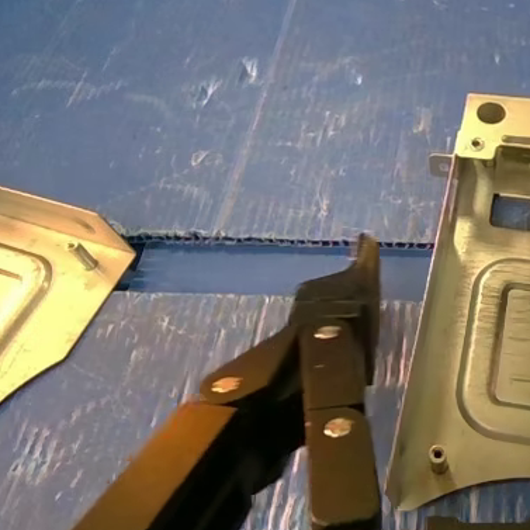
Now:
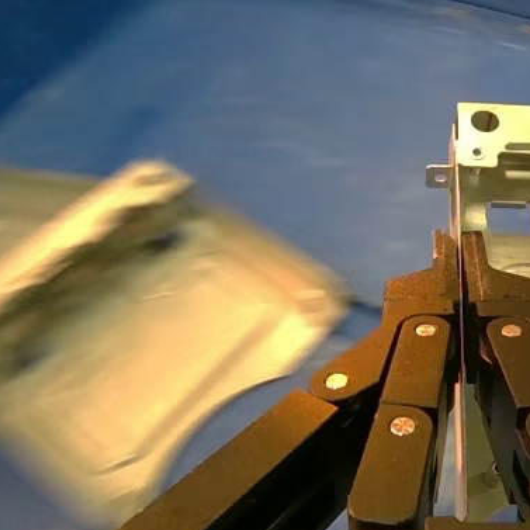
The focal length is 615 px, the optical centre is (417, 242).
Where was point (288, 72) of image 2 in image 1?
[43, 7]
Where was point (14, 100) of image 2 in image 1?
out of view
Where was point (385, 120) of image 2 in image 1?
[169, 29]
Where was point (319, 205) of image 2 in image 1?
[97, 144]
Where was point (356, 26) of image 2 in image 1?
out of view
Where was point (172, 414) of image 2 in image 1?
out of view
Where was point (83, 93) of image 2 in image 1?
out of view
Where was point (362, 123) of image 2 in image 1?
[140, 40]
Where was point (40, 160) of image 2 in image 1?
out of view
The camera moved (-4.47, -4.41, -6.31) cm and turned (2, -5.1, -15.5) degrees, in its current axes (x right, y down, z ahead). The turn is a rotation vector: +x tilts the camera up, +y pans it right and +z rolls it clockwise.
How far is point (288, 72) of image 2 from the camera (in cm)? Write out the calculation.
In image 1: (43, 7)
Lens distortion: small
Without the rotation = (43, 7) rotated by (-2, 5.1, 15.5) degrees = (186, -38)
Disparity in y = -38 - 72 = -110 px
Pixels from centre = -38 - 242 = -280 px
Depth = (focal length * move down - pixels from centre * move ahead) / disparity = (615 * (-4.41) - (-280) * (-6.31)) / (-110) = (-2712.15 - 1766.8) / (-110) = -4478.95 / (-110) = 40.7 cm
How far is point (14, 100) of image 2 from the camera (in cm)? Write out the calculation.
In image 1: out of view, so can't triangulate
Estimated depth ~ 37.1 cm
